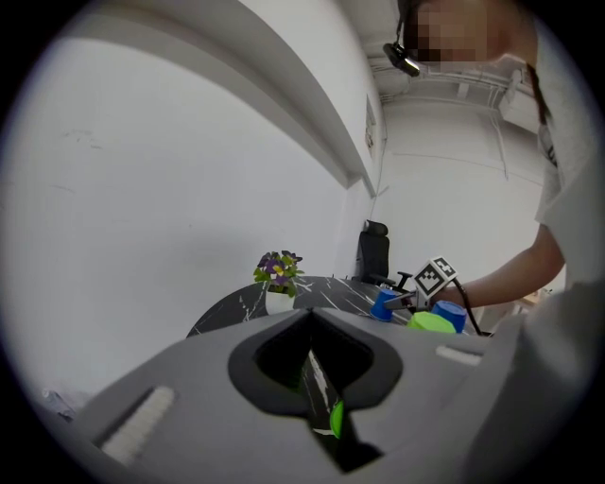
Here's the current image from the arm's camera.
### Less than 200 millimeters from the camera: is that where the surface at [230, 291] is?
No.

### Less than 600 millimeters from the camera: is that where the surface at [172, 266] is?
Yes.

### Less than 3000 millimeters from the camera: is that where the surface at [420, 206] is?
Yes.

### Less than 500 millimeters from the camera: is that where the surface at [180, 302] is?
Yes.

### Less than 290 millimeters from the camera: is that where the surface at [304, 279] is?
No.

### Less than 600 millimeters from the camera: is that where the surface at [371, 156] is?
No.

